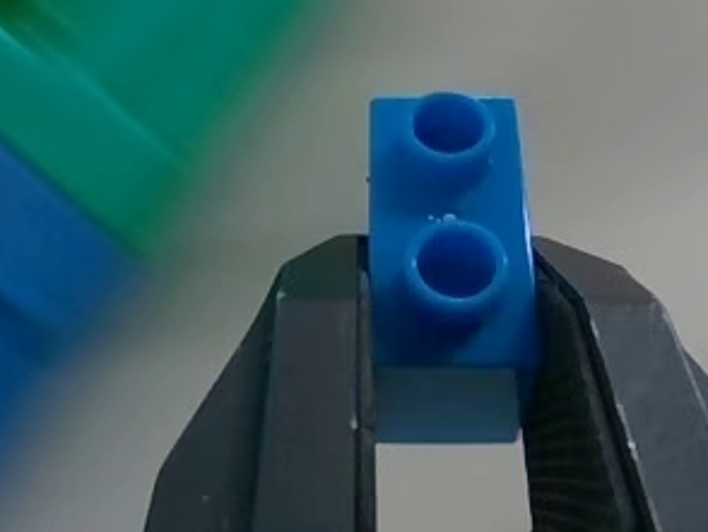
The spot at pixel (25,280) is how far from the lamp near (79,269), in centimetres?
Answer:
Not in view
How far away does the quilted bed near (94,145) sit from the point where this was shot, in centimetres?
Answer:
Not found
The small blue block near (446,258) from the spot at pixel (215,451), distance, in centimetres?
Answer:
About 2.9 centimetres
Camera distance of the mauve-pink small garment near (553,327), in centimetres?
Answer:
No mauve-pink small garment in view
